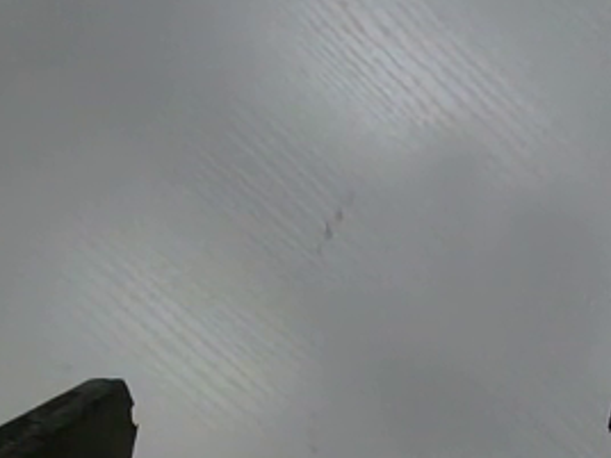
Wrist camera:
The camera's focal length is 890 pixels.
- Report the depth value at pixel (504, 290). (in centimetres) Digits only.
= 33.4
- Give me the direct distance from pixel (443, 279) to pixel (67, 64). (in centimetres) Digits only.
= 16.3
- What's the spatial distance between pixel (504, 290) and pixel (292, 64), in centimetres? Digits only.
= 11.6
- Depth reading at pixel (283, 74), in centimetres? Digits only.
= 34.1
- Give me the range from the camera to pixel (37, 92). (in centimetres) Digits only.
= 35.6
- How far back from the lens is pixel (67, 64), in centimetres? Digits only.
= 35.3
